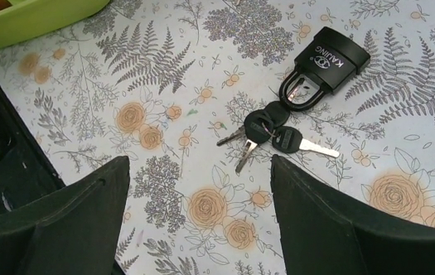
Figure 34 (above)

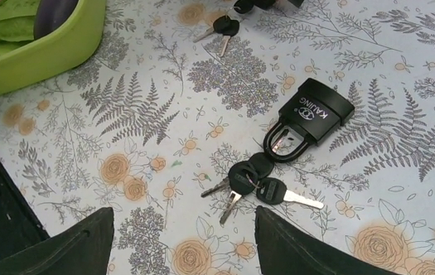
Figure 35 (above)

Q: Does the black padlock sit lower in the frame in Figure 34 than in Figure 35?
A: No.
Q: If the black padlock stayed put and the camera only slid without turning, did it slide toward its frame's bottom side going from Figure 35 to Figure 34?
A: Yes.
